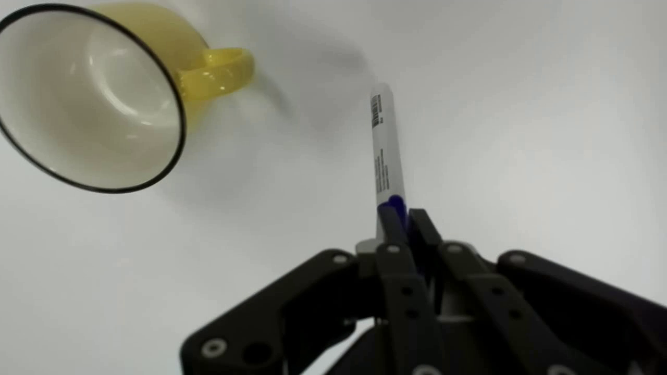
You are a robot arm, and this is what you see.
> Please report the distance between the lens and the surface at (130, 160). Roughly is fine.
Around 23 cm
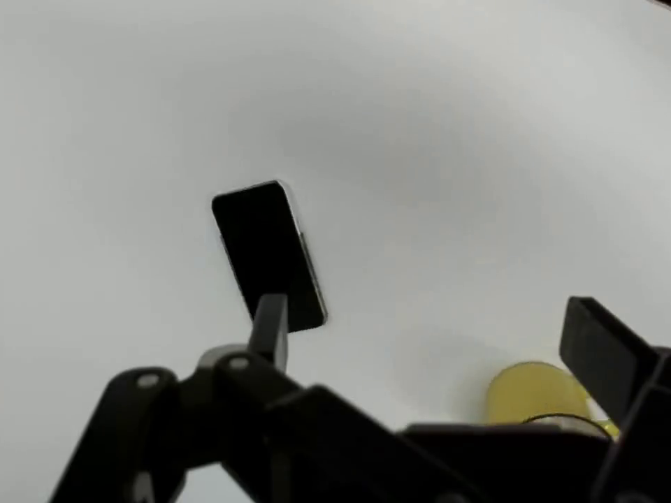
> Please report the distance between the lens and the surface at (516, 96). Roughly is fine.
Around 41 cm
